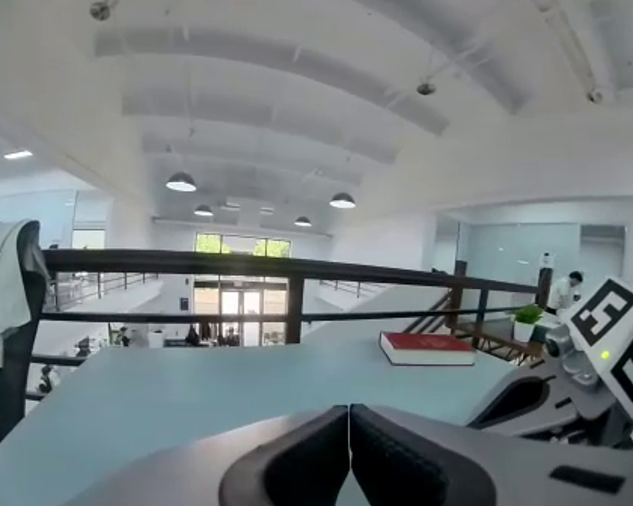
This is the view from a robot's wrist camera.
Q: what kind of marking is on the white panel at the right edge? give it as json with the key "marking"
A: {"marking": "black and white square marker pattern"}
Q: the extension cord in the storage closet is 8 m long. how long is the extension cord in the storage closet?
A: 8 m
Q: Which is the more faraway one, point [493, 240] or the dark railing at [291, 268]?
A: Point [493, 240].
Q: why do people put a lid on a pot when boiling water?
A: it traps the heat so the water boils faster.
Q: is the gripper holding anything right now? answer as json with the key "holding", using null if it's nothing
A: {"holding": null}
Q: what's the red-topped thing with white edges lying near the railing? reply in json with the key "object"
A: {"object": "book"}
